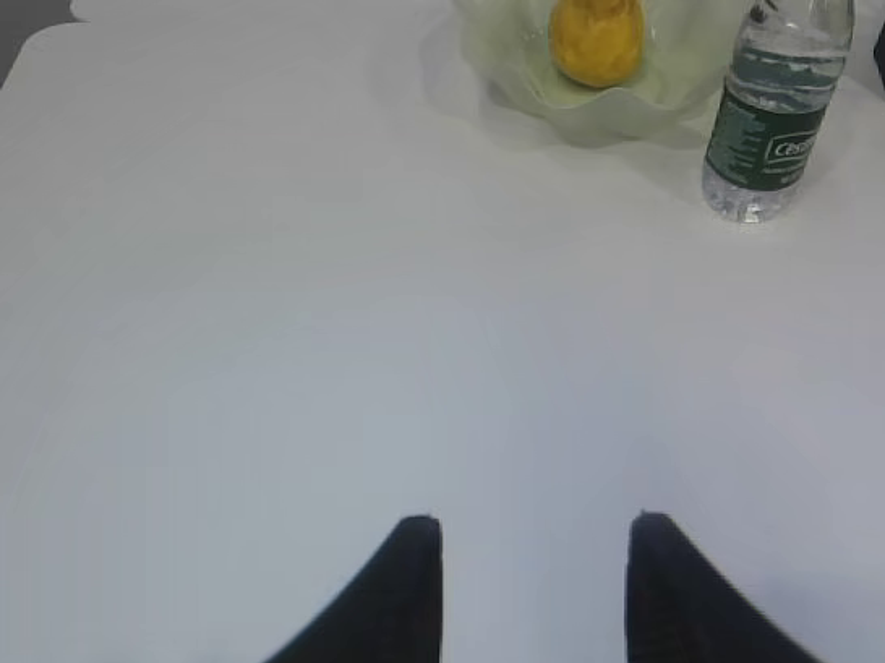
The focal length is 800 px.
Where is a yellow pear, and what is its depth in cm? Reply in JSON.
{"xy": [595, 33], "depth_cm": 54.3}
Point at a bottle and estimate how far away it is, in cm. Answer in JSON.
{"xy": [795, 41], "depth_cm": 41.0}
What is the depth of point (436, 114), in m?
0.563
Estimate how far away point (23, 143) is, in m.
0.532
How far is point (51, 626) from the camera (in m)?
0.333
